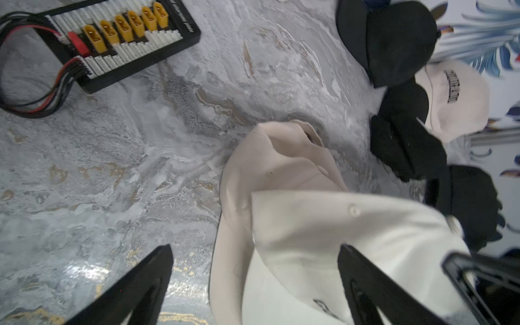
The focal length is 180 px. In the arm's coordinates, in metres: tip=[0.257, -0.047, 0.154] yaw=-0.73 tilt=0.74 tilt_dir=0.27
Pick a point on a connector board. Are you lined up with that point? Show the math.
Connector board: pixel (121, 36)
Where the gripper would land if lowered vertically: (204, 213)
Gap right in the image ≈ -0.094 m
Gap up in the image ≈ 0.177 m
Image right, in the arm's axes = (cos(yaw), sin(yaw)) = (cos(-0.73), sin(-0.73)) = (0.745, -0.667)
Image up, in the arm's axes = (-sin(yaw), cos(yaw)) = (0.667, 0.745)
Move = gap right × image right + gap up × image up = -0.094 × (0.745, -0.667) + 0.177 × (0.667, 0.745) = (0.048, 0.195) m
Target = tip + move = (0.257, -0.047) + (0.048, 0.195) = (0.305, 0.148) m
Length of the move = √(0.048² + 0.195²) = 0.201 m
Lined up (within 0.02 m)? 0.201 ≥ 0.02, so no
